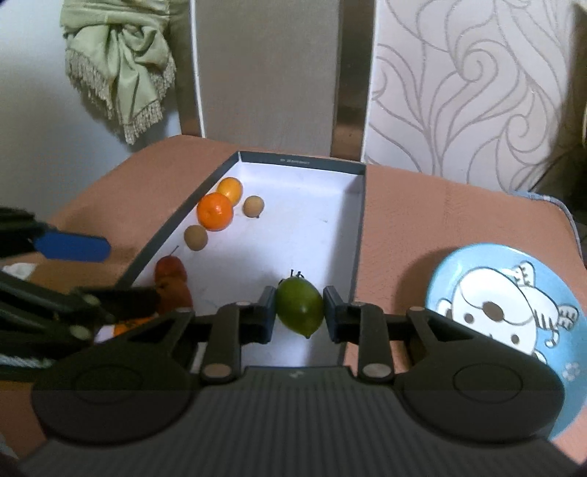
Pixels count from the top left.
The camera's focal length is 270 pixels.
Given that the green fruit at (x=298, y=300) won't move, must the red fruit at (x=170, y=265) go left or right to reach it? right
The plate at (x=496, y=290) doesn't move. Which way, right or left, does the green fruit at (x=298, y=300) need to travel in the image to reach it? right
The green cloth at (x=119, y=58) is the goal; which way does the green fruit at (x=298, y=300) move relative to the camera: farther or closer? farther
If the robot picked up the green cloth at (x=119, y=58) and set it down at the plate at (x=496, y=290), would the object move farther from the camera or closer to the camera? closer
